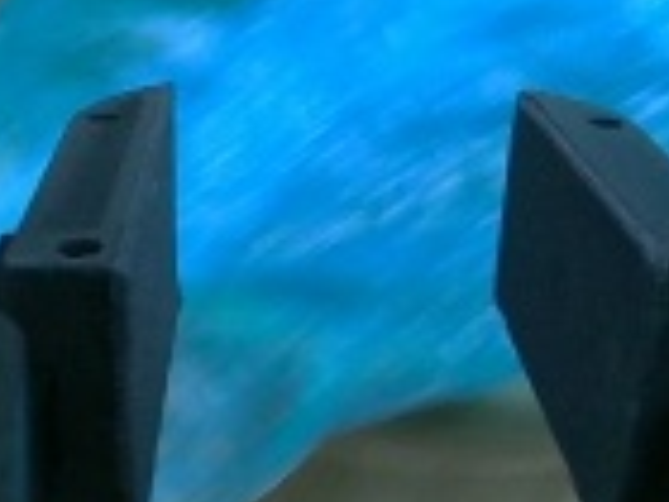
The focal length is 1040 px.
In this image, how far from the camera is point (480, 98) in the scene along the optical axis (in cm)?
16.1

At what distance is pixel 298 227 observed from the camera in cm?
15.3

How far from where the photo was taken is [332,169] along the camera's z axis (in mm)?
156

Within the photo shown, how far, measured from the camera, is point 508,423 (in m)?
0.158

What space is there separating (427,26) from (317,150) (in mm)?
28

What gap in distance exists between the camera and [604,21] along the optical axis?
165mm

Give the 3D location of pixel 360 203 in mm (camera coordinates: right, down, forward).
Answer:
(4, -7, 155)

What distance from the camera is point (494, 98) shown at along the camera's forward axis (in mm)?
162

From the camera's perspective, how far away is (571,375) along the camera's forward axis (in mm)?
92

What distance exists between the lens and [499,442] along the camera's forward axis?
0.525ft

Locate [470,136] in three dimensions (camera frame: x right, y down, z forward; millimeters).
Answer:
(20, -18, 160)

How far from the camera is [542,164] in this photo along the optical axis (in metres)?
0.097

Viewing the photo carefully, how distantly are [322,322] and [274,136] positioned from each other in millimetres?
30

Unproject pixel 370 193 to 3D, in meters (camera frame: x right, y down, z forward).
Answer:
(0.005, -0.009, 0.155)
